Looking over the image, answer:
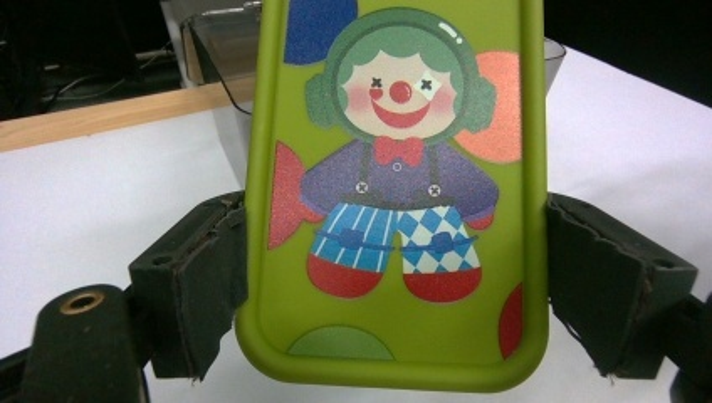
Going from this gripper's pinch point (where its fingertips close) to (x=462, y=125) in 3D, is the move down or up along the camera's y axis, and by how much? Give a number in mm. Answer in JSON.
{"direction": "up", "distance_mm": 25}

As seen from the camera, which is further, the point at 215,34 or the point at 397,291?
the point at 215,34

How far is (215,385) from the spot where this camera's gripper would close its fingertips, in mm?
129

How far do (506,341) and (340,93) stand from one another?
0.070m

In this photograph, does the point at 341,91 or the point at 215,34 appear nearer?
the point at 341,91

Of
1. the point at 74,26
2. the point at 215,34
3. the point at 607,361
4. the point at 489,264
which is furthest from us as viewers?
the point at 74,26

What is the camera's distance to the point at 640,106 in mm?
401

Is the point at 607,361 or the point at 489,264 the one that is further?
the point at 489,264

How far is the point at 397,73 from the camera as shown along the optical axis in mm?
89

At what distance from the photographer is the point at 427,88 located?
88mm

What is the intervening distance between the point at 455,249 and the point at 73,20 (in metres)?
1.680

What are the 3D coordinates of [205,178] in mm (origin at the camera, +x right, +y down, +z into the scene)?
(-115, -17, 281)

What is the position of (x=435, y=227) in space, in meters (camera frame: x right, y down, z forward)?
(0.019, 0.006, 0.085)

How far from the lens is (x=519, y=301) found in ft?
0.270

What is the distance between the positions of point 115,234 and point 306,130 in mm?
210

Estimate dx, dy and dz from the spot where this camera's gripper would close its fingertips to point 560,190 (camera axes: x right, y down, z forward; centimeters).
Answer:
(15.5, -1.5, 17.8)

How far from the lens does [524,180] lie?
8.3 centimetres

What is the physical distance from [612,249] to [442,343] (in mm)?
40

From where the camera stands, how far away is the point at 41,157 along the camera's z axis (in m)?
0.290

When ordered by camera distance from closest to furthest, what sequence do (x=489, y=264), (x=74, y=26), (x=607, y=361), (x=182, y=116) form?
(x=607, y=361)
(x=489, y=264)
(x=182, y=116)
(x=74, y=26)

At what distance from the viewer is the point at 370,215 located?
8.8 cm

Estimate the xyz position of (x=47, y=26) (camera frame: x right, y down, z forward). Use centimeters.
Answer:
(-110.4, -63.1, 130.1)

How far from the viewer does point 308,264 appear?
0.088 metres

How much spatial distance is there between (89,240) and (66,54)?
1578 millimetres

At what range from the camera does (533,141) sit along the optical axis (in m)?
0.083

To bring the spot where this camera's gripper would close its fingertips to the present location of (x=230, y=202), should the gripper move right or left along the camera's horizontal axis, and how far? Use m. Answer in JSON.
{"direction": "left", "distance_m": 0.040}

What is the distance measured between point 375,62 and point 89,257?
22.6cm
